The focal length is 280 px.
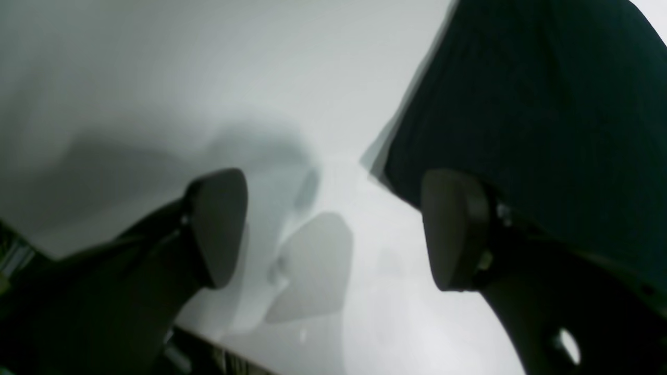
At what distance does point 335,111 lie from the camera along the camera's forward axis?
0.183 m

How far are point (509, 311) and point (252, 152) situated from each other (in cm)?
13.9

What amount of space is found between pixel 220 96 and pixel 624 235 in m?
0.310

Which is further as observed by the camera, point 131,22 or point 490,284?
point 131,22

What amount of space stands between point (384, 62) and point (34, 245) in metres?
0.222

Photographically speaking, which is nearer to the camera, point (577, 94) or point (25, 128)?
point (25, 128)

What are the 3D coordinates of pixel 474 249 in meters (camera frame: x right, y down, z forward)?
(0.034, 0.015, 0.072)

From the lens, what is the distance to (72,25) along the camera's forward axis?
0.521 feet

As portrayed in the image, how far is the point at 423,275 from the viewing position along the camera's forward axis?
16.4 cm

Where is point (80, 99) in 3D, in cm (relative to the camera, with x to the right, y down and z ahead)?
(-13.7, -4.8, 14.8)

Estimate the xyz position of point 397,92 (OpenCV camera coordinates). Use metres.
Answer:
(0.041, -0.069, 0.199)

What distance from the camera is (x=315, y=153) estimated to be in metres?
0.170

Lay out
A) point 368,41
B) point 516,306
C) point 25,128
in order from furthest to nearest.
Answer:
1. point 368,41
2. point 25,128
3. point 516,306

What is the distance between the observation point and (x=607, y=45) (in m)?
0.284

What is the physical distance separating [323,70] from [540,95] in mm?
186

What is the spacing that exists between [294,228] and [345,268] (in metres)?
0.036

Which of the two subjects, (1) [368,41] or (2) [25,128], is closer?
(2) [25,128]

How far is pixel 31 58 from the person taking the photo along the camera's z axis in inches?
5.82

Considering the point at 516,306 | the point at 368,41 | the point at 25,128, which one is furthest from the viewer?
the point at 368,41

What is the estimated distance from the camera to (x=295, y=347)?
0.451 feet

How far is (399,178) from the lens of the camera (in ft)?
0.588

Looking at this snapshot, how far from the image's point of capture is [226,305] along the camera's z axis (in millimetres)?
135

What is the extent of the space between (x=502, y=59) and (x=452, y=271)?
0.233m
